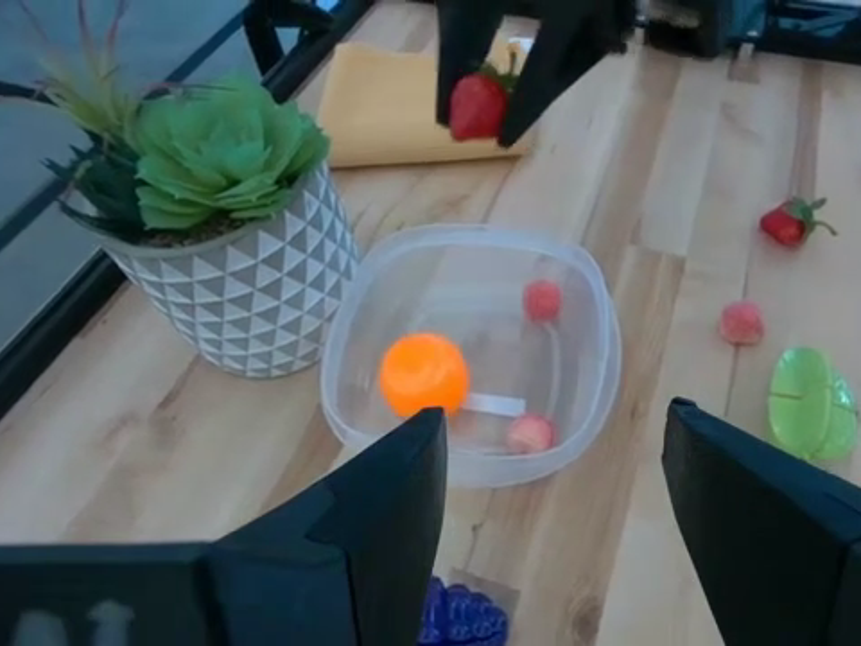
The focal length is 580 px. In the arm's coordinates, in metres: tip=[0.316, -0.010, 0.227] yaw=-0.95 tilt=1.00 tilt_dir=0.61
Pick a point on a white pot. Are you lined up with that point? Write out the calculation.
White pot: pixel (246, 288)
Where the gripper would land if it went straight down: (516, 645)
Error right in the image ≈ -0.147 m
Error up in the image ≈ 0.161 m
Image right, in the arm's axes = (cos(yaw), sin(yaw)) = (cos(-0.95), sin(-0.95)) = (0.582, -0.813)
Image up, in the arm's axes = (-sin(yaw), cos(yaw)) = (0.813, 0.582)
Move = error right · image right + error up · image up = -0.147 · (0.582, -0.813) + 0.161 · (0.813, 0.582) = (0.045, 0.213) m
New position = tip + move = (0.316, -0.010) + (0.045, 0.213) = (0.361, 0.203) m
Distance to move = √(0.045² + 0.213²) = 0.218 m
Lined up (within 0.02 m)? 0.218 ≥ 0.02, so no
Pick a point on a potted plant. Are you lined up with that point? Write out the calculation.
Potted plant: pixel (210, 207)
Where the gripper would land if it went straight down: (516, 645)
Error right in the image ≈ -0.152 m
Error up in the image ≈ 0.173 m
Image right, in the arm's axes = (cos(yaw), sin(yaw)) = (cos(-0.95), sin(-0.95)) = (0.582, -0.813)
Image up, in the arm's axes = (-sin(yaw), cos(yaw)) = (0.813, 0.582)
Move = error right · image right + error up · image up = -0.152 · (0.582, -0.813) + 0.173 · (0.813, 0.582) = (0.052, 0.224) m
New position = tip + move = (0.316, -0.010) + (0.052, 0.224) = (0.368, 0.214) m
Distance to move = √(0.052² + 0.224²) = 0.230 m
Lined up (within 0.02 m)? 0.230 ≥ 0.02, so no
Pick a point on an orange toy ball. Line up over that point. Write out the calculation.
Orange toy ball: pixel (426, 377)
Where the gripper would land if it went straight down: (516, 645)
Error right in the image ≈ -0.050 m
Error up in the image ≈ 0.128 m
Image right, in the arm's axes = (cos(yaw), sin(yaw)) = (cos(-0.95), sin(-0.95)) = (0.582, -0.813)
Image up, in the arm's axes = (-sin(yaw), cos(yaw)) = (0.813, 0.582)
Move = error right · image right + error up · image up = -0.050 · (0.582, -0.813) + 0.128 · (0.813, 0.582) = (0.075, 0.115) m
New position = tip + move = (0.316, -0.010) + (0.075, 0.115) = (0.391, 0.105) m
Distance to move = √(0.075² + 0.115²) = 0.137 m
Lined up before moving (within 0.02 m)? 0.137 ≥ 0.02, so no
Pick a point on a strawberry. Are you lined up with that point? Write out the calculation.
Strawberry: pixel (788, 223)
Where the gripper would land if it went straight down: (516, 645)
Error right in the image ≈ 0.206 m
Error up in the image ≈ 0.269 m
Image right, in the arm's axes = (cos(yaw), sin(yaw)) = (cos(-0.95), sin(-0.95)) = (0.582, -0.813)
Image up, in the arm's axes = (-sin(yaw), cos(yaw)) = (0.813, 0.582)
Move = error right · image right + error up · image up = 0.206 · (0.582, -0.813) + 0.269 · (0.813, 0.582) = (0.339, -0.011) m
New position = tip + move = (0.316, -0.010) + (0.339, -0.011) = (0.655, -0.021) m
Distance to move = √(0.339² + (-0.011)²) = 0.339 m
Lined up (within 0.02 m)? 0.339 ≥ 0.02, so no
